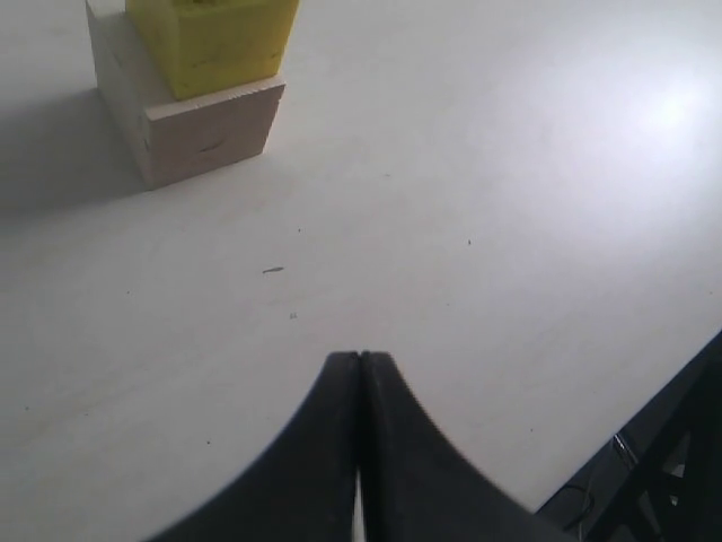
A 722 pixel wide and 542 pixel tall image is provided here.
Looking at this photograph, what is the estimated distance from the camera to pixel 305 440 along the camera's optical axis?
8.1 centimetres

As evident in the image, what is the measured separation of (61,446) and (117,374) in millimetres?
43

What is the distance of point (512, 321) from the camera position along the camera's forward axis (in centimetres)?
40.6

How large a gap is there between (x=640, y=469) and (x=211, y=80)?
0.489 metres

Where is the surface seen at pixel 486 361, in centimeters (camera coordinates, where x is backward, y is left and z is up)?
(-38.7, -8.9, -8.1)

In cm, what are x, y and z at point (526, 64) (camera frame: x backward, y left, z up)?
(-51.1, -15.3, 16.5)

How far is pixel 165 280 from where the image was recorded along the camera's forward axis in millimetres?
335

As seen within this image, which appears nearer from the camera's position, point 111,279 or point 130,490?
point 130,490

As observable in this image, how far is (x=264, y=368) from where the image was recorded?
13.21 inches

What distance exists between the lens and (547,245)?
443 mm

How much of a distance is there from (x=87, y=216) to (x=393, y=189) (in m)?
0.205

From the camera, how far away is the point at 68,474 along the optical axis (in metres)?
0.285

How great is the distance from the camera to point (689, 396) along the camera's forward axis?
1.550ft

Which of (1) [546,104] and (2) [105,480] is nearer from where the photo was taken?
(2) [105,480]

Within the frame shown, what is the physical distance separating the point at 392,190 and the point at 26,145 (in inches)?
9.36

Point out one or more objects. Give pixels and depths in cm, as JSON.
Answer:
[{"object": "yellow cube", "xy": [214, 41], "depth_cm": 26.3}, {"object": "large cube", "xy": [202, 130], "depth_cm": 31.7}]

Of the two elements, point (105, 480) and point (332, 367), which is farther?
point (105, 480)

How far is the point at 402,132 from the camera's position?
0.436m
